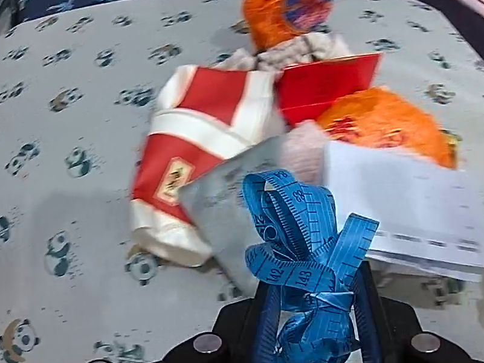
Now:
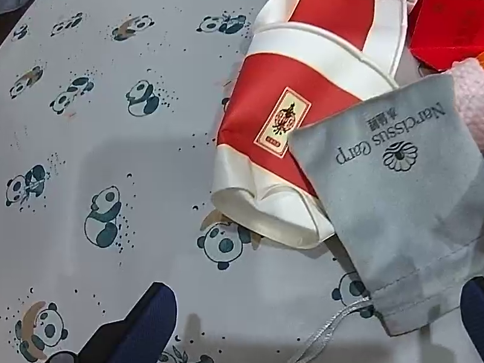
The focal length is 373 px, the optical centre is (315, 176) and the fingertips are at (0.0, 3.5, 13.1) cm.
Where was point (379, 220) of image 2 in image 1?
[239, 243]
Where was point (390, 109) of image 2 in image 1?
[238, 166]
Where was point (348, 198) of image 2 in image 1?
[218, 229]
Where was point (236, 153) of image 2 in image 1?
[144, 204]
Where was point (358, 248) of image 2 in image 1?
[227, 263]
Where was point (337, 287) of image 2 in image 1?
[222, 292]
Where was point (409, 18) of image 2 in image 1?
[276, 88]
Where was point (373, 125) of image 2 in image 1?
[229, 178]
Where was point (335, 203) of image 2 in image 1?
[211, 234]
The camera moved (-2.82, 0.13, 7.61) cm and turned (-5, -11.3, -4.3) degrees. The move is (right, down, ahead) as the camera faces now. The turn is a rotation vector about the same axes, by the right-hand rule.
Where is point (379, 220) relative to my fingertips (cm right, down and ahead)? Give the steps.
In image 1: (239, 243)
Lens distortion: small
Without the rotation = (239, 243) rotated by (5, 11.3, 4.3) degrees = (311, 206)
Shift in x = 311 - 379 = -68 px
Pixels from centre = 311 - 315 = -4 px
Depth = (focal length * move right - pixels from centre * move ahead) / shift = (373 * (-2.82) - (-4) * 7.61) / (-68) = (-1051.86 - (-30.44)) / (-68) = -1021.42 / (-68) = 15.0 cm
Right of the camera = (x - centre x) * depth / focal length = (379 - 315) * 15.0 / 373 = 2.6 cm
Down from the camera = (y - centre y) * depth / focal length = (220 - 176) * 15.0 / 373 = 1.8 cm
From the fingertips = (right, down, depth) - fingertips = (2.6, 1.8, 15.0) - (0.0, 3.5, 13.1) = (2.6, -1.7, 1.9) cm
Would the fingertips close on that exact spot? no
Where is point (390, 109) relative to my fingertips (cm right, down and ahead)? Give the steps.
In image 1: (238, 166)
Lens distortion: small
Without the rotation = (238, 166) rotated by (5, 11.3, 4.3) degrees = (315, 131)
Shift in x = 315 - 390 = -75 px
Pixels from centre = 315 - 315 = 0 px
Depth = (focal length * move right - pixels from centre * move ahead) / shift = (373 * (-2.82) - 0 * 7.61) / (-75) = (-1051.86 - 0) / (-75) = -1051.86 / (-75) = 14.0 cm
Right of the camera = (x - centre x) * depth / focal length = (390 - 315) * 14.0 / 373 = 2.8 cm
Down from the camera = (y - centre y) * depth / focal length = (109 - 176) * 14.0 / 373 = -2.5 cm
From the fingertips = (right, down, depth) - fingertips = (2.8, -2.5, 14.0) - (0.0, 3.5, 13.1) = (2.8, -6.0, 0.9) cm
Would the fingertips close on that exact spot? no
